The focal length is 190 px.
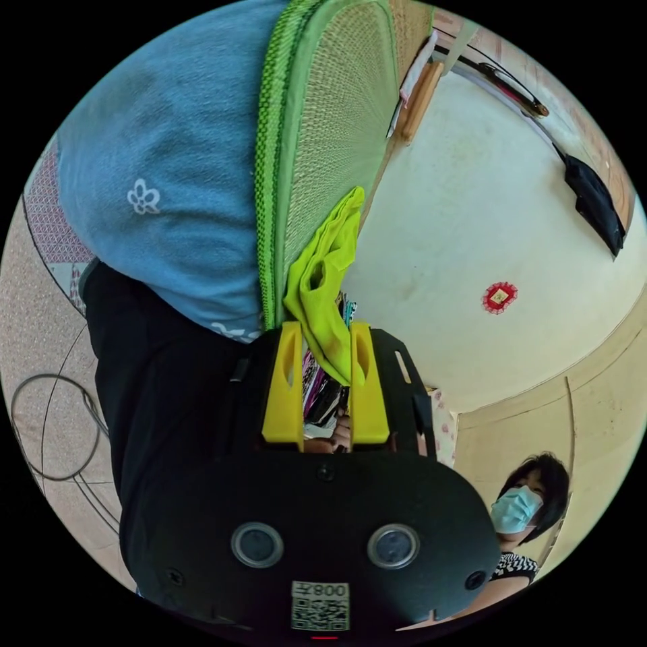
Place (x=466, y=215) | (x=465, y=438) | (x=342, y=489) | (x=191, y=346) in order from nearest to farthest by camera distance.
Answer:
(x=342, y=489), (x=191, y=346), (x=466, y=215), (x=465, y=438)

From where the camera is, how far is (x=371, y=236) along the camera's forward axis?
1.107m

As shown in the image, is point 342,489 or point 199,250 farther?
point 199,250

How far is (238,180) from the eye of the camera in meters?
0.065

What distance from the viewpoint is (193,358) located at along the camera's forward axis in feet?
0.563

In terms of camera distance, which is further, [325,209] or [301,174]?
[325,209]

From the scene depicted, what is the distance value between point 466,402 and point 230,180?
3.393m

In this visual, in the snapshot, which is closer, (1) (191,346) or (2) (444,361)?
(1) (191,346)

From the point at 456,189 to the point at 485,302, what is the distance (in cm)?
85.0

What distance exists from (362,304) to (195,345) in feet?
4.885

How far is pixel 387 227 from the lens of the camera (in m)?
1.020

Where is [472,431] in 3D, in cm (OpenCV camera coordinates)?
(238.0, 168.4, 226.0)

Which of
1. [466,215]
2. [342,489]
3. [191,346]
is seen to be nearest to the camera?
[342,489]

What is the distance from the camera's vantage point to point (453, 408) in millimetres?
2591

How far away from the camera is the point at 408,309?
4.750ft

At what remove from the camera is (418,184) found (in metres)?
0.757

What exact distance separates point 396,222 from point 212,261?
1157 millimetres

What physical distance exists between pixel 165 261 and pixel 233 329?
9.3 cm

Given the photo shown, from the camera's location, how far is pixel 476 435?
2139 mm

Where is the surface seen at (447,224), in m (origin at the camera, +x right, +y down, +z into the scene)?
(0.699, -0.593, 0.860)

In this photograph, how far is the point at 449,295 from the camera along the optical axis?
1.207m

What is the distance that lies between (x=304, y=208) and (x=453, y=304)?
4.907 ft

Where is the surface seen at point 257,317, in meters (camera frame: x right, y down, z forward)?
(-0.062, -0.009, 0.166)
